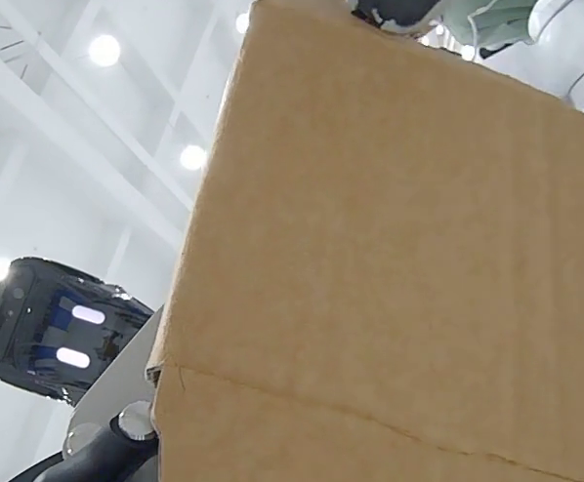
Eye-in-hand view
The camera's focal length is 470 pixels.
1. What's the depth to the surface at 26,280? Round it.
I'd say 48 cm.
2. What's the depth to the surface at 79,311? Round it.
I'd say 49 cm.
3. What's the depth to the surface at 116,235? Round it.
I'd say 505 cm.
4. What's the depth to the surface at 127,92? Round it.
I'd say 513 cm.
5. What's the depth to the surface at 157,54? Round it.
I'd say 542 cm.
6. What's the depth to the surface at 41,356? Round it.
I'd say 47 cm.
